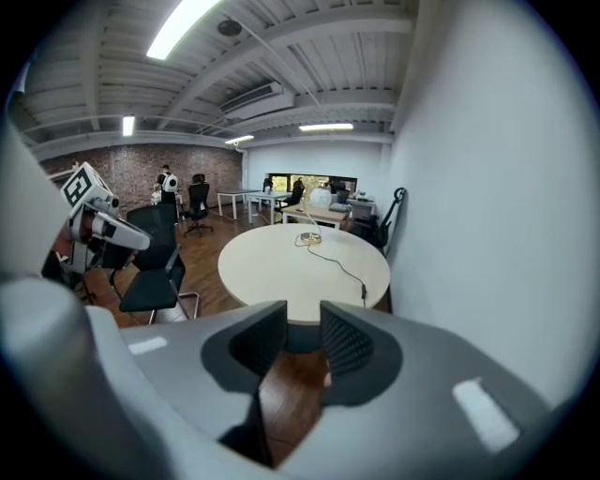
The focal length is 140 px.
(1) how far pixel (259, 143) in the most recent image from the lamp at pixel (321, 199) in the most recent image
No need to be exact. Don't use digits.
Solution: four hundred fifty-three centimetres
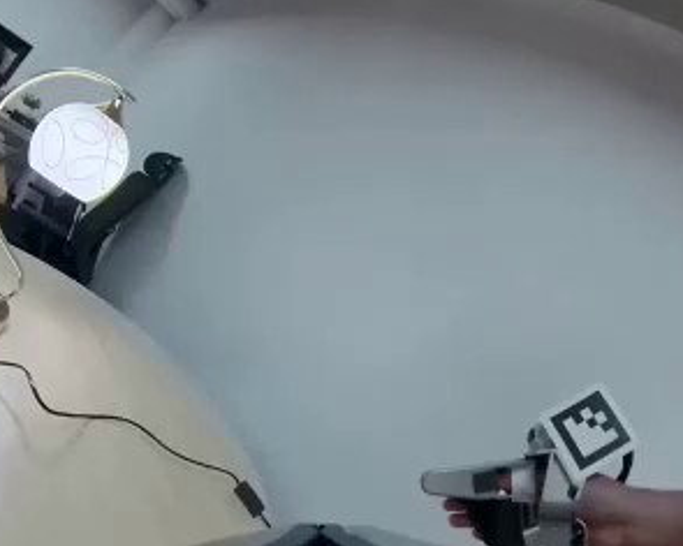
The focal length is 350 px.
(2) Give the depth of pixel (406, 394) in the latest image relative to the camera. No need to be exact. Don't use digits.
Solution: eighty-four centimetres
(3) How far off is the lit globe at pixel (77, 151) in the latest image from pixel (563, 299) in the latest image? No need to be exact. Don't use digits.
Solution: ninety-nine centimetres
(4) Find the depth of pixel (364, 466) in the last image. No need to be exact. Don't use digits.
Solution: eighty centimetres
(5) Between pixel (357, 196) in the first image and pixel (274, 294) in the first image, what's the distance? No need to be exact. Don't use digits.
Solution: three hundred twenty-one centimetres
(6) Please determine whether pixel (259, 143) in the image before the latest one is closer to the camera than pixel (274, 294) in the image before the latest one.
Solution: nope
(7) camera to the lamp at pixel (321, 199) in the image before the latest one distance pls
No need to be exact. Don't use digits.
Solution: seventy-six centimetres
